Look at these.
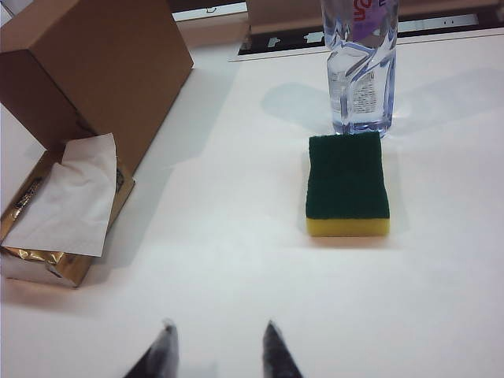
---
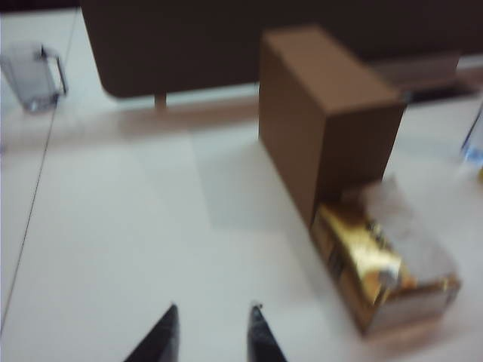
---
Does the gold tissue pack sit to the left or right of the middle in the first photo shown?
left
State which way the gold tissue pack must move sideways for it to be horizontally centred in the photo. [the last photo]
left
